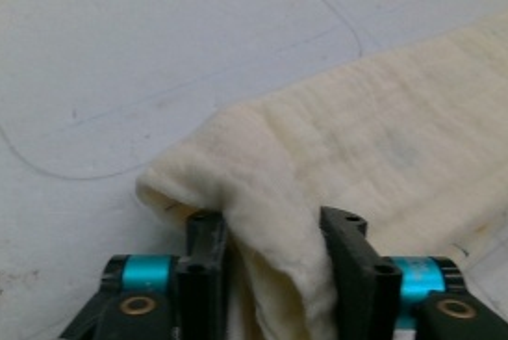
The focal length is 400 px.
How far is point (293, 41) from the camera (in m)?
0.17
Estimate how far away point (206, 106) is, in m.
0.14
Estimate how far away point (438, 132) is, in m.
0.13
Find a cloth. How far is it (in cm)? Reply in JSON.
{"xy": [418, 138], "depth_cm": 12.8}
